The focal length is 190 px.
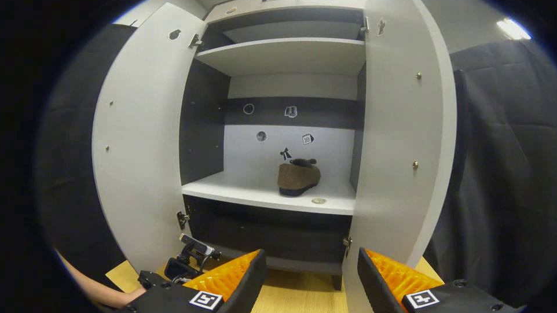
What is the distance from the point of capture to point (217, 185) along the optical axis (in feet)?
1.753

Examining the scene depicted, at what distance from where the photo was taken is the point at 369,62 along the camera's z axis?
1.020 feet

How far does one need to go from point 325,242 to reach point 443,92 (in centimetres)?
57.6

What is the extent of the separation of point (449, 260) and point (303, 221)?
31.33 inches

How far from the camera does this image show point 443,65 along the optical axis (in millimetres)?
84

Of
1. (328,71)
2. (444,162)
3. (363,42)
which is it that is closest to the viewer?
(444,162)

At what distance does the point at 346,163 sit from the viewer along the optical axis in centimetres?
62.9

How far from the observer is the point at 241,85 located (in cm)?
68.1

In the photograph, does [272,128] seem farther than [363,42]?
Yes

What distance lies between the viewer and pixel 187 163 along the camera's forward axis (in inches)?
20.36

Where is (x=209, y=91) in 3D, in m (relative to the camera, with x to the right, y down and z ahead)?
(-0.247, -0.259, 0.574)

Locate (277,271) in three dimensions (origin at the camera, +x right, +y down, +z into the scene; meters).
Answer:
(-0.024, 0.437, 0.515)

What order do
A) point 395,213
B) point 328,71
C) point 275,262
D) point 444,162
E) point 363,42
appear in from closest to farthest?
point 444,162 → point 395,213 → point 363,42 → point 275,262 → point 328,71

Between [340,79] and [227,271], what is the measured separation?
69.3 centimetres

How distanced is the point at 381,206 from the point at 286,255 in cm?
37.0

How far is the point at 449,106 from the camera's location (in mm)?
89

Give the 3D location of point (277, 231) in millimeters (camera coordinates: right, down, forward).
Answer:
(-11, 298, 600)

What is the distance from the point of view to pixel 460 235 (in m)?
0.456

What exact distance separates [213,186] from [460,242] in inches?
42.63

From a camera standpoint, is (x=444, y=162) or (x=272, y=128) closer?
(x=444, y=162)

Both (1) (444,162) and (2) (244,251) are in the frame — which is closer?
(1) (444,162)

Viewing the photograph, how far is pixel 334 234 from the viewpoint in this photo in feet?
1.859

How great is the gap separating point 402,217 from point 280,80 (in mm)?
652
